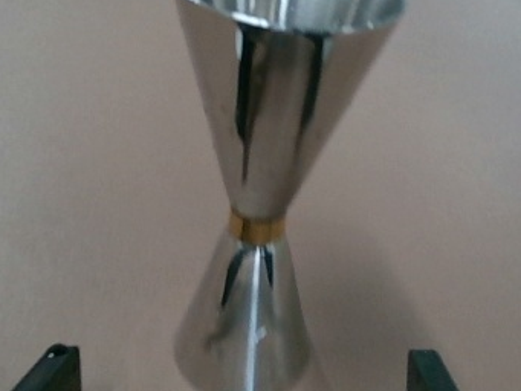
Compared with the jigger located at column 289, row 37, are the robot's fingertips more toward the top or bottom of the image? bottom
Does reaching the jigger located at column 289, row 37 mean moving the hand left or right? right
